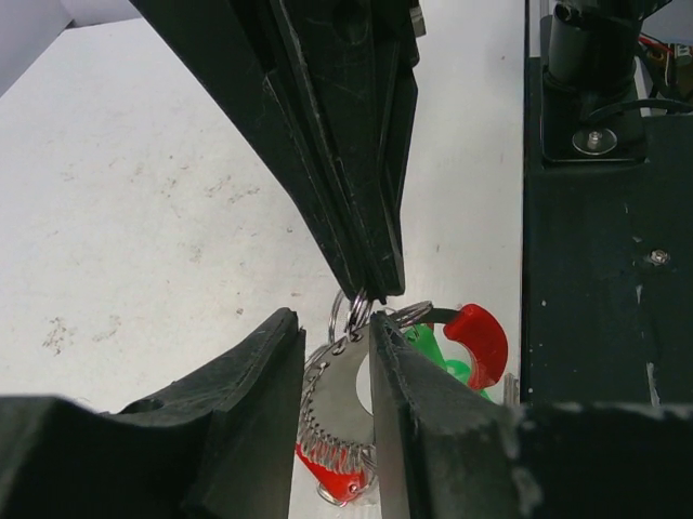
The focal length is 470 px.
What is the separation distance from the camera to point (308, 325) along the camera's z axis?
322 mm

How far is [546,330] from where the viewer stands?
0.280 m

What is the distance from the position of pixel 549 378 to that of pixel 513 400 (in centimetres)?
2.4

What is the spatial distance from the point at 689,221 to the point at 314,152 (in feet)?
0.942

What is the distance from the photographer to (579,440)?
31 mm

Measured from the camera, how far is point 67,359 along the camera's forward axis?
356mm

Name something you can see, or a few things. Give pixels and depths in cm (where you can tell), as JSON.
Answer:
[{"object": "keyring", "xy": [336, 402]}, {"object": "small wire ring", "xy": [344, 314]}, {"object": "red sleeve", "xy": [476, 341], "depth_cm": 18.7}, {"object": "green-headed keys", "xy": [430, 347]}]

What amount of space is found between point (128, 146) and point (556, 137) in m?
0.427

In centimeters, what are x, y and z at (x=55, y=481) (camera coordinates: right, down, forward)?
(-2.1, 1.6, 3.4)

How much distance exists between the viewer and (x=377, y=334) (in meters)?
0.117

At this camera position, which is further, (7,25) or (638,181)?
(7,25)

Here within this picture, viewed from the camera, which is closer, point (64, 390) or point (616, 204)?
point (616, 204)

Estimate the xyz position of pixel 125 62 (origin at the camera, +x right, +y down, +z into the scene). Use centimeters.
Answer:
(-30.2, -26.9, 63.8)

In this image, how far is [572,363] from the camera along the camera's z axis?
10.42 inches

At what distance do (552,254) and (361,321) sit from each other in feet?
0.677

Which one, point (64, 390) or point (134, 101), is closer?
point (64, 390)

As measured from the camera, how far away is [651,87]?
38.6 cm

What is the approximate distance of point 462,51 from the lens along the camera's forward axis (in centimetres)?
46.4
